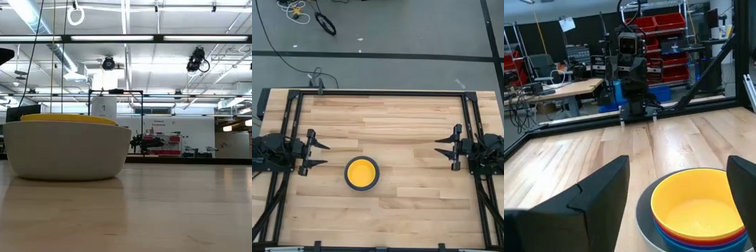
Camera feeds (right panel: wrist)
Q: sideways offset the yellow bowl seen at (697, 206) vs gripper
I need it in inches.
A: 1.6 inches to the right, approximately.
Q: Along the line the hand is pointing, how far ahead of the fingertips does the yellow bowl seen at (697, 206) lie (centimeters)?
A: The yellow bowl seen at (697, 206) is 14.9 centimeters ahead.
